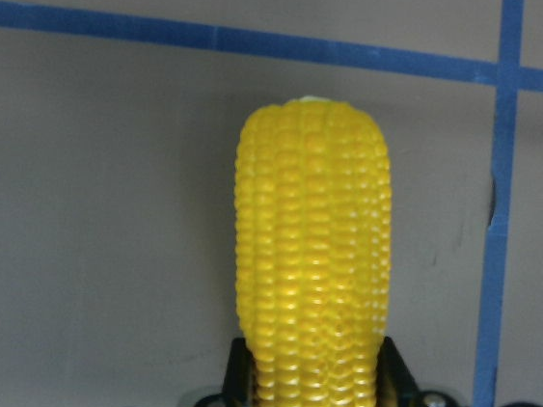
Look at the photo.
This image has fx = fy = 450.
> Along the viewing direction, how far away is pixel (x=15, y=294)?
0.159 metres
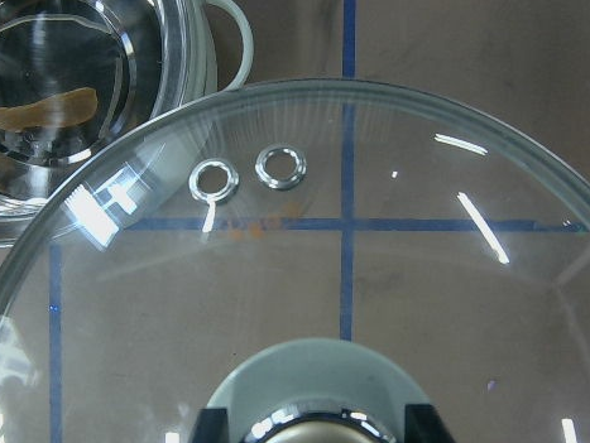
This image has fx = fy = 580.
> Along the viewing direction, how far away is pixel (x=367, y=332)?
0.461 metres
